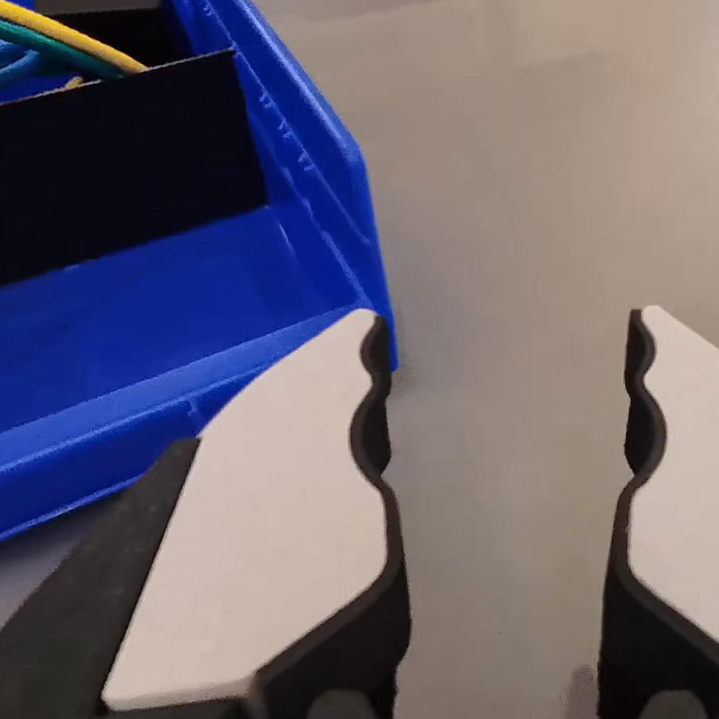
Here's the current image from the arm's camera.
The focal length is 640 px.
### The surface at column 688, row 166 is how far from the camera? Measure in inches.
12.3 in

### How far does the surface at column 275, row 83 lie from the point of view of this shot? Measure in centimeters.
23.8 cm

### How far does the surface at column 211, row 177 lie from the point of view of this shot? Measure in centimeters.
32.0 cm

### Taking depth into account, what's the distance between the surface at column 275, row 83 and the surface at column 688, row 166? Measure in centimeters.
21.6 cm

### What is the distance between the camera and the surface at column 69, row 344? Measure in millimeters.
299 mm

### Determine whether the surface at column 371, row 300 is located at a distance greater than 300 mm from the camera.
no

